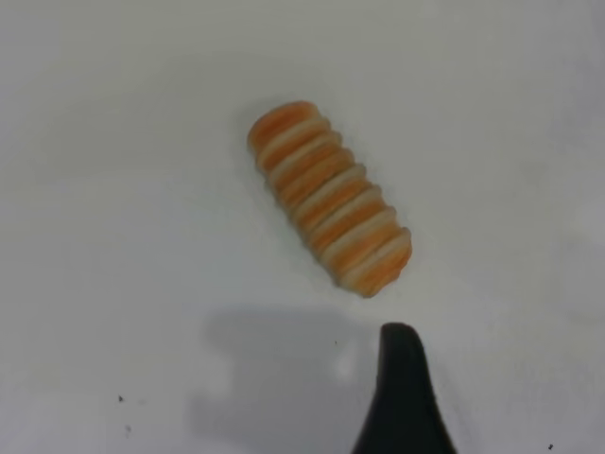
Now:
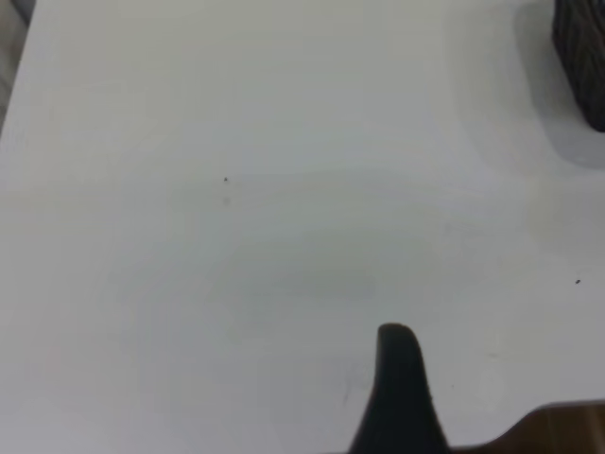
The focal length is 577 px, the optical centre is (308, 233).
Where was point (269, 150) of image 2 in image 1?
[165, 341]
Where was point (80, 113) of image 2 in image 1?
out of view
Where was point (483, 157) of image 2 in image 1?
[424, 299]
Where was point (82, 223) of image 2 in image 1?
out of view
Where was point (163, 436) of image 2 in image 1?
out of view
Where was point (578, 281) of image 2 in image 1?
[549, 447]
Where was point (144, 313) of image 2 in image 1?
out of view
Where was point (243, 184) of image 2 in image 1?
[143, 399]
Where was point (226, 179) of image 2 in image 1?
[119, 395]
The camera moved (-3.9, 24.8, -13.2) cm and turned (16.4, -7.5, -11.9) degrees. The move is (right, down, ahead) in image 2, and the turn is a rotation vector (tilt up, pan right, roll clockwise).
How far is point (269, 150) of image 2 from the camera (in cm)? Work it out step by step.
In image 1: (165, 341)
Lens distortion: small
Without the rotation = (165, 341) rotated by (-16.4, 7.5, 11.9) degrees = (195, 493)
Parallax in y = 493 - 150 = 343 px
Pixels from centre = 493 - 233 = 260 px
Depth = (focal length · move down - pixels from centre · move ahead) / parallax = (577 · 24.8 - 260 · (-13.2)) / 343 = (14309.6 - (-3432)) / 343 = 17741.6 / 343 = 51.7 cm
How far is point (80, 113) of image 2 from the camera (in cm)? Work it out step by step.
In image 1: out of view, so can't triangulate
Depth by eye ≈ 54.9 cm
